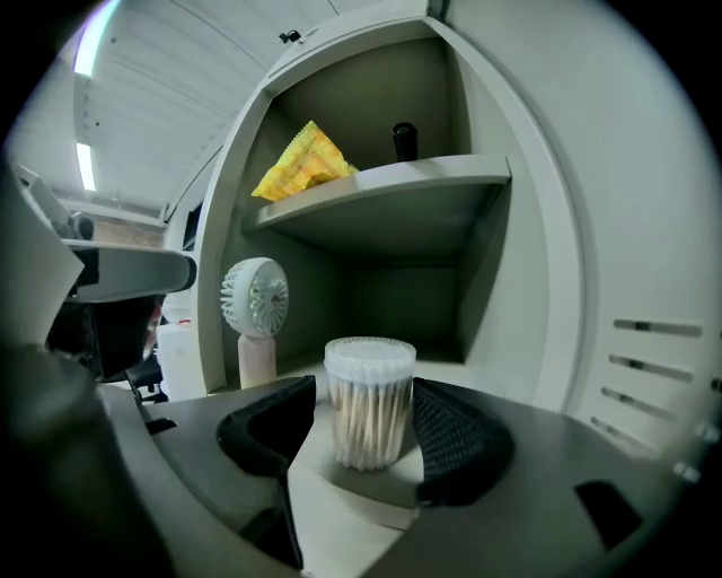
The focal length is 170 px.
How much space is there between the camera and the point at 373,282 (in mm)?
500

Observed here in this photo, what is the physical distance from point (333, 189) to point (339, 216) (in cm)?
5.6

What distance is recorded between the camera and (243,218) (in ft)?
0.63

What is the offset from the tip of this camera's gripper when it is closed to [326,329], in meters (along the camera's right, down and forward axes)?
(-0.075, 0.038, 0.292)

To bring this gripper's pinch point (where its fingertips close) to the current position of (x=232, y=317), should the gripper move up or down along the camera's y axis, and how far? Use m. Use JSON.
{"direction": "up", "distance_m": 0.035}

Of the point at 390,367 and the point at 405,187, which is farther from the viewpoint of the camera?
the point at 405,187

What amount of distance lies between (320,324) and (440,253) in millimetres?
312

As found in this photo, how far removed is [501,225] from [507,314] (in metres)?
0.08

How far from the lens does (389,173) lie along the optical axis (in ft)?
0.39

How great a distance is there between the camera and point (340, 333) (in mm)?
460

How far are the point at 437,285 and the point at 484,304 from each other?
26.9 cm

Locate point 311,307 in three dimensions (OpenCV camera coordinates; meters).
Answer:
(-0.102, 0.035, 0.347)

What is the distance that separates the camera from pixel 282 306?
140mm

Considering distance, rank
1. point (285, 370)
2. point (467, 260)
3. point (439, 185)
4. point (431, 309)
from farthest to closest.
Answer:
point (431, 309) > point (467, 260) > point (285, 370) > point (439, 185)

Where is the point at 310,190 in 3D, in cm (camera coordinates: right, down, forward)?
(-4.8, -9.8, 14.8)

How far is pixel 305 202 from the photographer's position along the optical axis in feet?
0.49

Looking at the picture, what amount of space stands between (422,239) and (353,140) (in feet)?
0.89

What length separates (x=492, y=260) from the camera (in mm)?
148

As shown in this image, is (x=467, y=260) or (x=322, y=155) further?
(x=467, y=260)

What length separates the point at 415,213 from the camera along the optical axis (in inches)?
7.25

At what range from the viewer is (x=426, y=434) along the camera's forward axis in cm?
6.6

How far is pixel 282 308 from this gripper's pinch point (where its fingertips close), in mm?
79

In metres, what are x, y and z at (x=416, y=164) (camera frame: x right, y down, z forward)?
(0.043, -0.097, 0.110)

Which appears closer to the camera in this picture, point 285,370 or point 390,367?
point 390,367

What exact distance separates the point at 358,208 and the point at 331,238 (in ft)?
0.40

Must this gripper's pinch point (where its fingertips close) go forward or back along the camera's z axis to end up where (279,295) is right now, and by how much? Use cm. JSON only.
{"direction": "forward", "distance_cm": 2.7}

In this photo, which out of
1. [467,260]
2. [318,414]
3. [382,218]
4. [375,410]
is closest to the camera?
[375,410]
